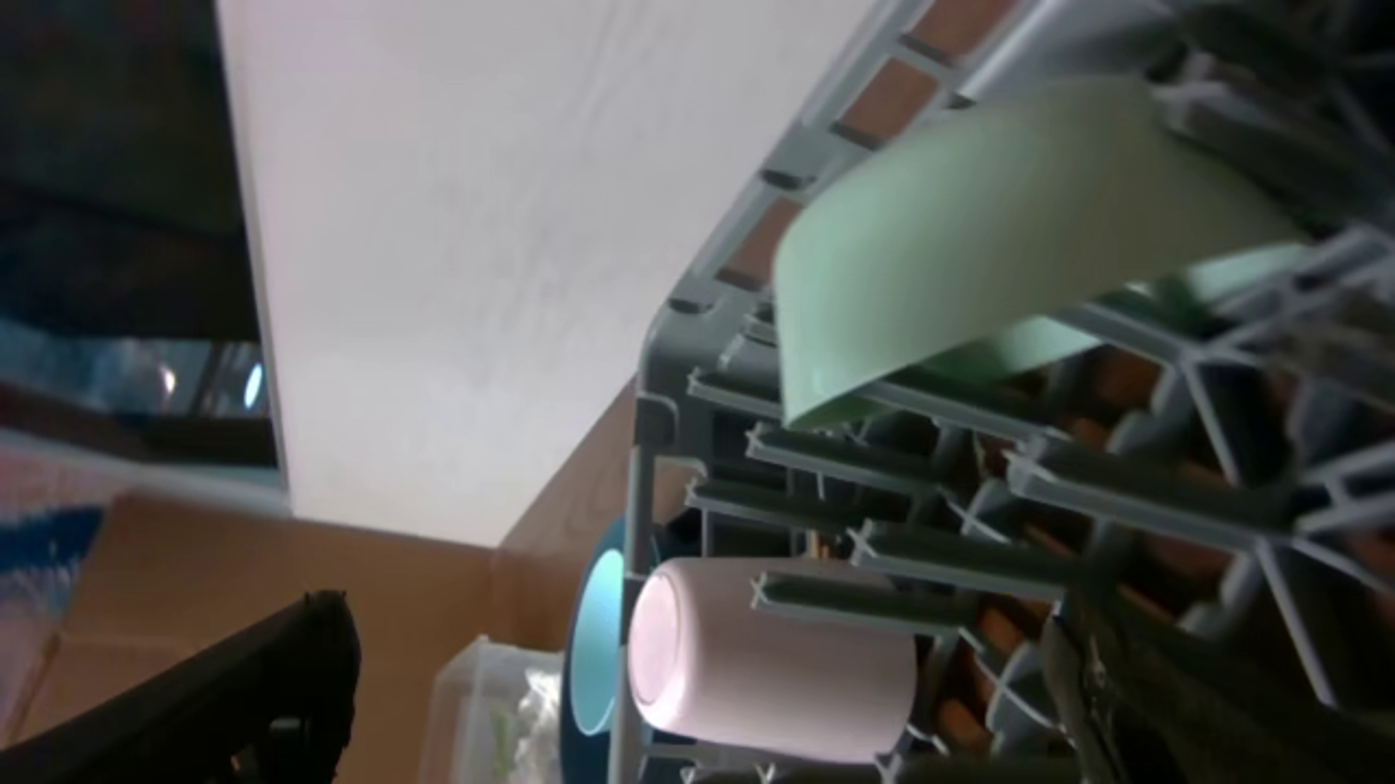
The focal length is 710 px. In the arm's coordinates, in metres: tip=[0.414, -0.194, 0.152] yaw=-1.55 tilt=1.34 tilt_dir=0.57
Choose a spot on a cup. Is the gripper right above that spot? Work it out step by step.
Cup: at (763, 654)
Spot straight below the gripper: (1338, 717)
Offset right in the picture ~ -0.113 m
Offset up in the picture ~ 0.026 m
Picture right, in the arm's axes = (cos(yaw), sin(yaw)) = (cos(-1.55), sin(-1.55)) = (0.021, -1.000)
Picture up, in the arm's axes = (-sin(yaw), cos(yaw)) = (1.000, 0.021)
Move = offset right * picture right + offset up * picture up = -0.113 * (0.021, -1.000) + 0.026 * (1.000, 0.021) = (0.024, 0.114) m
Target = tip + move = (0.414, -0.194) + (0.024, 0.114) = (0.438, -0.080) m
Length of the move = sqrt(0.024**2 + 0.114**2) = 0.116 m
Lined up (within 0.02 m)? 0.116 >= 0.02, so no
